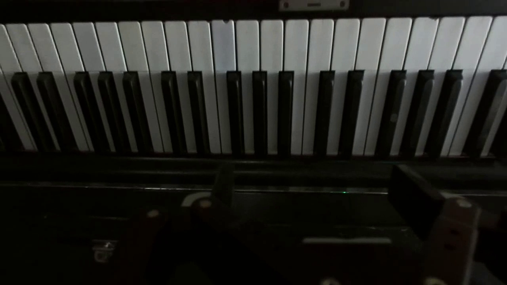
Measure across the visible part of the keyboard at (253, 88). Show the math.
True size ≈ 15.0 cm
Endpoints: (253, 19), (253, 156)
Size in pixels = 156 - 19 = 137 px
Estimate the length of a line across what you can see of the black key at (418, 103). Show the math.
True size ≈ 9.6 cm
Endpoints: (406, 157), (427, 70)
Size in pixels = √((427 - 406)² + (157 - 70)²) = 89 px
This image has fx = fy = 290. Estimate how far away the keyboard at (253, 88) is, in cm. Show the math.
Depth = focal length · true size / size in pixels = 290 · 15.0 / 137 = 31.8 cm
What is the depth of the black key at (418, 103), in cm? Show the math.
Depth = focal length · true size / size in pixels = 290 · 9.6 / 89 = 31.3 cm
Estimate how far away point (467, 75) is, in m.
0.288
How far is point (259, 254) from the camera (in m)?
0.082
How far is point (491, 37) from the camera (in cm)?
27.1
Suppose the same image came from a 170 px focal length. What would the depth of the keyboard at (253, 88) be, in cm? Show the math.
Depth = focal length · true size / size in pixels = 170 · 15.0 / 137 = 18.6 cm
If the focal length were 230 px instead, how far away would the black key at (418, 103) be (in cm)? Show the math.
Depth = focal length · true size / size in pixels = 230 · 9.6 / 89 = 24.8 cm
